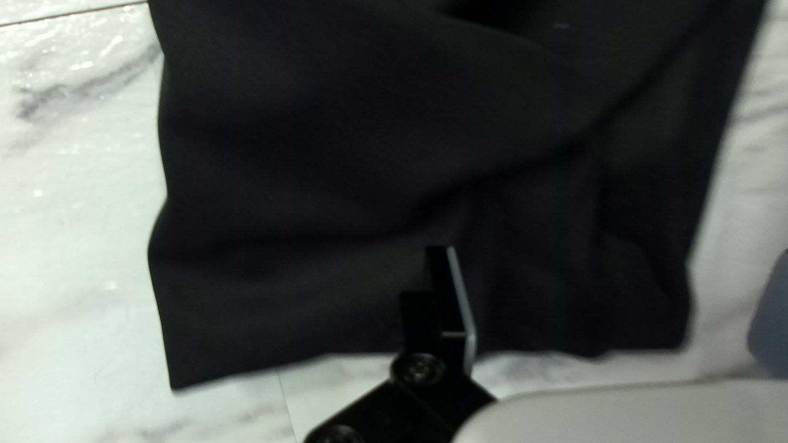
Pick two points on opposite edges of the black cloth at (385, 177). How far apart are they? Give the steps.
Actual span: about 22.1 cm
Edges: (166, 177), (709, 177)
Span in pixels = 709 - 166 = 543 px
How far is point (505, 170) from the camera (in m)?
0.220
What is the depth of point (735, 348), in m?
0.293
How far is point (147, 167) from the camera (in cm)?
22.5
